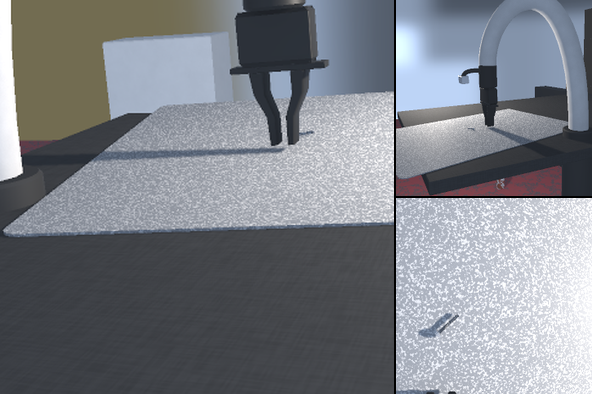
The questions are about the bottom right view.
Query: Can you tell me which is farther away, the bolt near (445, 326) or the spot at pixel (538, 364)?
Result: The spot at pixel (538, 364).
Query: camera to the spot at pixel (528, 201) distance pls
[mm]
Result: Roughly 168 millimeters.
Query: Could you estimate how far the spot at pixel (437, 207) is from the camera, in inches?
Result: Roughly 5.7 inches.
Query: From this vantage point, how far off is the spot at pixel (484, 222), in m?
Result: Roughly 0.156 meters.
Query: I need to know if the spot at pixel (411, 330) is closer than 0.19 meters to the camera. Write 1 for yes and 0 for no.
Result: 1
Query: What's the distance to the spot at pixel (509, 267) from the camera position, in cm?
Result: Roughly 16.1 centimeters.
